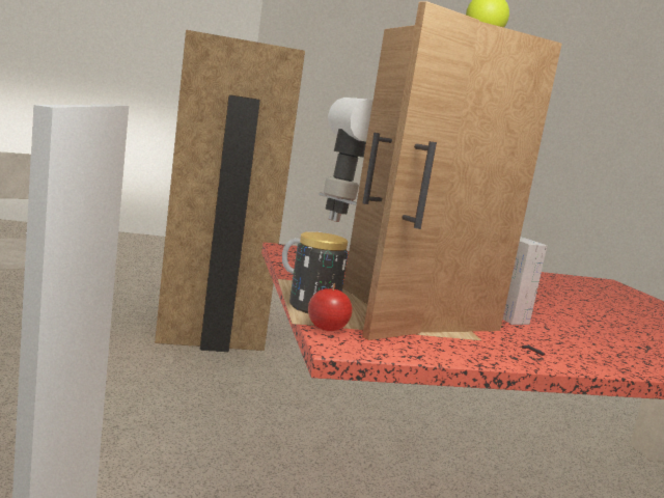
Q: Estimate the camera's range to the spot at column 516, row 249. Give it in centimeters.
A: 106.1 cm
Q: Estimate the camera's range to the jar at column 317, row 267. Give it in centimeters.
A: 99.8 cm
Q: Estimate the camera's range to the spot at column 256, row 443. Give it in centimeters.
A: 228.5 cm
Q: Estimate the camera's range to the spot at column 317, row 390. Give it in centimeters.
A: 281.7 cm
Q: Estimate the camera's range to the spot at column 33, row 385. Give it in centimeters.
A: 75.8 cm
